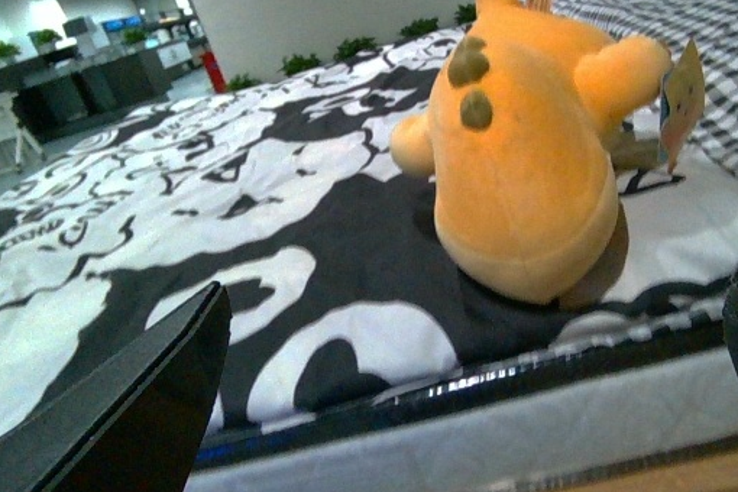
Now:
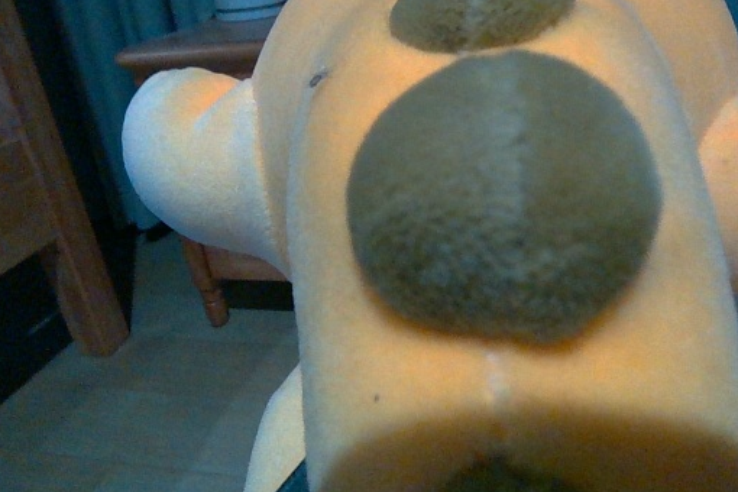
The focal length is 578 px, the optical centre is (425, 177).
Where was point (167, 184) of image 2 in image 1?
moved
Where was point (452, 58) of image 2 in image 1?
moved
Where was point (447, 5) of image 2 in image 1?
moved
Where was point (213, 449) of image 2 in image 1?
out of view
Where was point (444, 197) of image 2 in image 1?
moved
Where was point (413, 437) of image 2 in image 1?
moved
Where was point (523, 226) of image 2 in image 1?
moved
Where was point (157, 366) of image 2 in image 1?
out of view
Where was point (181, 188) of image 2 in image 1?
moved
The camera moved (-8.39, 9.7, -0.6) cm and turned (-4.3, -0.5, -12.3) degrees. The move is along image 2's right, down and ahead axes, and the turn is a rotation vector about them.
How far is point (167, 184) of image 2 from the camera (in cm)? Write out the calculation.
Match in image 1: it moved, so can't triangulate
Depth by eye ≈ 11.7 cm
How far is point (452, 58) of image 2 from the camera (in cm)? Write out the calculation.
Match in image 1: it moved, so can't triangulate
Depth by eye ≈ 6.0 cm
